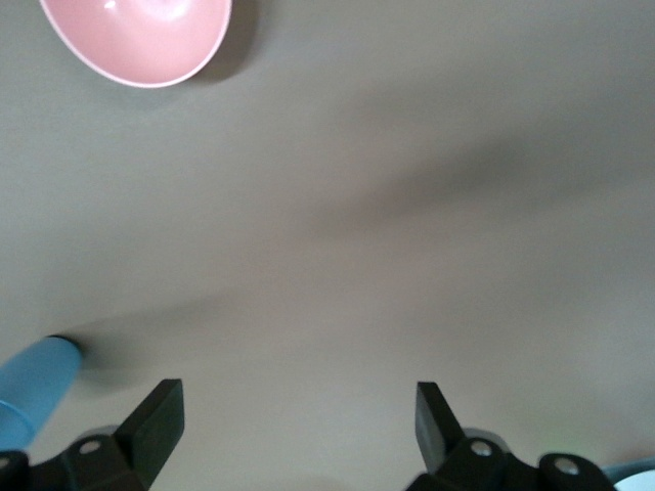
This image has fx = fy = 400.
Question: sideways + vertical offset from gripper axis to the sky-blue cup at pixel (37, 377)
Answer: left 287 mm, down 102 mm

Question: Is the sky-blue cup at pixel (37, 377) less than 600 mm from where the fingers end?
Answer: yes

